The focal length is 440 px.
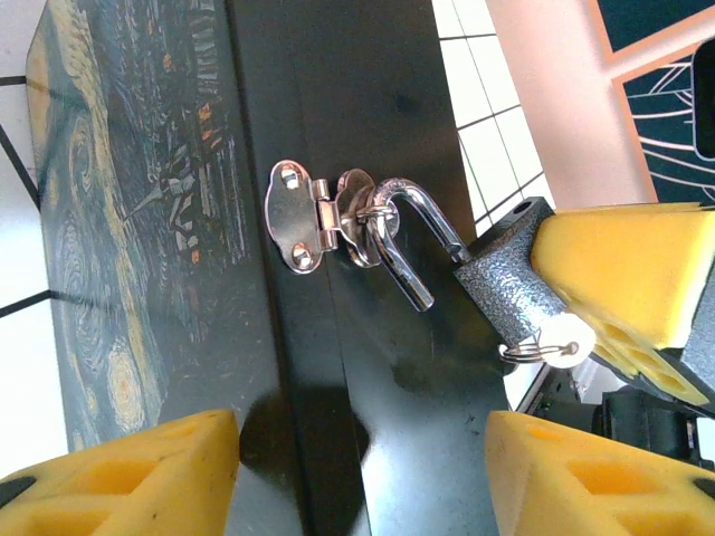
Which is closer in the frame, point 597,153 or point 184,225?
point 184,225

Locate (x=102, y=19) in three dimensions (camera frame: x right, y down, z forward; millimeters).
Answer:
(-80, -79, 137)

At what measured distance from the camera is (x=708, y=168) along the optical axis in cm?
57.1

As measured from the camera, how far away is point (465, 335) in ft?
0.416

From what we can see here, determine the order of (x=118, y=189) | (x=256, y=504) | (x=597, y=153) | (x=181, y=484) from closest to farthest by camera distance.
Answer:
1. (x=181, y=484)
2. (x=256, y=504)
3. (x=118, y=189)
4. (x=597, y=153)

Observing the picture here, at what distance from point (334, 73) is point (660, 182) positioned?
26.01 inches

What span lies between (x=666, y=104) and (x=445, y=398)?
25.30 inches

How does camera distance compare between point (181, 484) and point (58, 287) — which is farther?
point (58, 287)

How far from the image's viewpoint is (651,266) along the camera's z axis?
100mm

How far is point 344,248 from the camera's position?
103 millimetres

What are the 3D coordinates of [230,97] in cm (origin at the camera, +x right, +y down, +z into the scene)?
(-2.5, -3.5, 8.8)

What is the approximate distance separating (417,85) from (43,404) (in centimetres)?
21.0

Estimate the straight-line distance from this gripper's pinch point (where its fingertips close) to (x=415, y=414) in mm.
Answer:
22

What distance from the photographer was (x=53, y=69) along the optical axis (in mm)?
182

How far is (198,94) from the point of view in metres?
0.097

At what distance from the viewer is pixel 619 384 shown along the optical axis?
700mm

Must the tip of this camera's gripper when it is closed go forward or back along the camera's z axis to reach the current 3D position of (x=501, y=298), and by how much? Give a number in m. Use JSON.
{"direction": "forward", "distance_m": 0.023}

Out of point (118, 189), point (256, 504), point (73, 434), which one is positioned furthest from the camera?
point (73, 434)

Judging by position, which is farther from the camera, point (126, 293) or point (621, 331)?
point (126, 293)

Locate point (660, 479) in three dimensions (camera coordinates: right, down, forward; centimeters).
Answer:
(4.5, 3.0, 6.4)

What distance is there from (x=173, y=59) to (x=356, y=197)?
0.055 m

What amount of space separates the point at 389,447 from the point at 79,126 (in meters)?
0.156

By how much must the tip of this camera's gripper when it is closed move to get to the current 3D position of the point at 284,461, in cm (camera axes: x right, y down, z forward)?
(-1.5, 0.2, -1.1)

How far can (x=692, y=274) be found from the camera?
9.6 cm

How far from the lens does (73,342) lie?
187 millimetres

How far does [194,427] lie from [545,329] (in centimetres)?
8.9

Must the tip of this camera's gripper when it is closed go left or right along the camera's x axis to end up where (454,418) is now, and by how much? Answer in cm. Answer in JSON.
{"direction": "right", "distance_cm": 2.6}
